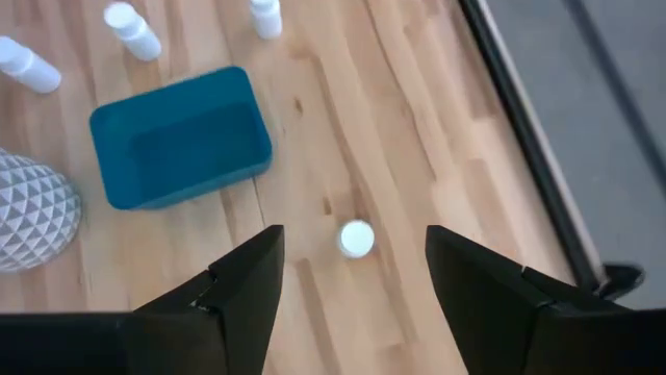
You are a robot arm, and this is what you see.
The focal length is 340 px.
The sideways correction needed to align the end effector with the teal basket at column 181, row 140 is 209 millimetres to the left.
The teal basket is at a depth of 446 millimetres.
